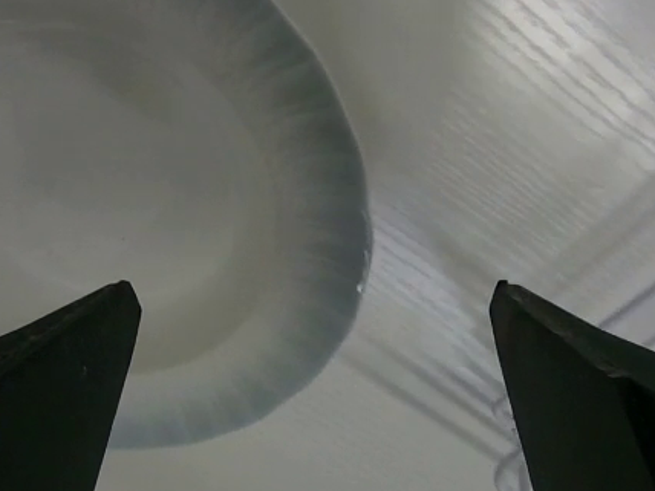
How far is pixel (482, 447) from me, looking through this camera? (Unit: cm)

25.1 cm.

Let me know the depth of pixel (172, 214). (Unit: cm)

20.6 cm.

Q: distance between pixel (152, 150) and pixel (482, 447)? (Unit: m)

0.176 m.

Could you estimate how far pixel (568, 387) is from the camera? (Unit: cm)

10.0 cm.

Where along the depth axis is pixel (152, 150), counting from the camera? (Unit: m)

0.195 m.

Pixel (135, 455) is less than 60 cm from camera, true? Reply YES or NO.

YES.

